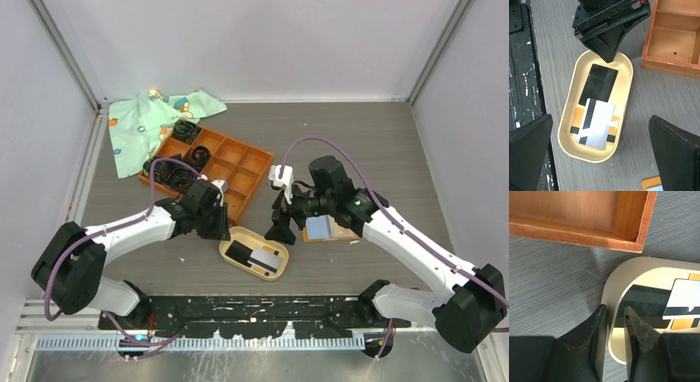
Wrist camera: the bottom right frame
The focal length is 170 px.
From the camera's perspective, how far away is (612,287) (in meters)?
0.15

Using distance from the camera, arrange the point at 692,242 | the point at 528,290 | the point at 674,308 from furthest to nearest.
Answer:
the point at 674,308
the point at 692,242
the point at 528,290

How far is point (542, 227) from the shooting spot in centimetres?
9.4

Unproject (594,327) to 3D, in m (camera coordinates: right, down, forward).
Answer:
(-0.005, 0.022, 0.093)

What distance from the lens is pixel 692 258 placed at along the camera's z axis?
0.19 m

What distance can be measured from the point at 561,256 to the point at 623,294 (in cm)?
6.2

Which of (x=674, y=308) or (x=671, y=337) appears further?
(x=674, y=308)

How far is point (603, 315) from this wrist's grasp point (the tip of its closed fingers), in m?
0.03

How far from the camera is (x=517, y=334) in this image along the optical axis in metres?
0.16

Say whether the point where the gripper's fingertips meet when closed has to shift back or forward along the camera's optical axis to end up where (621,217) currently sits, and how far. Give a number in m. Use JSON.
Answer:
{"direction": "back", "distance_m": 0.018}

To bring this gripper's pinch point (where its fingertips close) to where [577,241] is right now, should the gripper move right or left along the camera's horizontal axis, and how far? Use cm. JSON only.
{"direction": "left", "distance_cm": 2.4}

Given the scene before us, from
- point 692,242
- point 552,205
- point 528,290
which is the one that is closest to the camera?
point 552,205

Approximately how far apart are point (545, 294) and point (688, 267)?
13.1 centimetres

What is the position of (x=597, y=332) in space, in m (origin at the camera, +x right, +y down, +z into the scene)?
(-0.003, 0.024, 0.088)

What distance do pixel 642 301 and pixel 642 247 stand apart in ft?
0.29

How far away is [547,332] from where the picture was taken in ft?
0.57

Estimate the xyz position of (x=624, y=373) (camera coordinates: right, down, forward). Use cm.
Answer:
(2.9, 12.4, 24.0)

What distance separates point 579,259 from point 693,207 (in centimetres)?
12.5

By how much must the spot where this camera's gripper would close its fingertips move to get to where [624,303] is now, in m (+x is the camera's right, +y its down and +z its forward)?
(0.012, 0.000, 0.032)

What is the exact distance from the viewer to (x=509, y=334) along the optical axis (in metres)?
0.16

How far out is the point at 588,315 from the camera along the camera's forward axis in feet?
0.59

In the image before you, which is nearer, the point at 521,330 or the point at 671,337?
the point at 671,337

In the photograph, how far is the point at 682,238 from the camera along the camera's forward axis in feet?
0.58

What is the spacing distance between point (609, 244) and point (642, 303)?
0.340ft

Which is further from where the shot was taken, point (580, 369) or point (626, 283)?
point (626, 283)

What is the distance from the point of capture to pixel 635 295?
0.596ft

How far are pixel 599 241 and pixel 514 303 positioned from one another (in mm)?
98
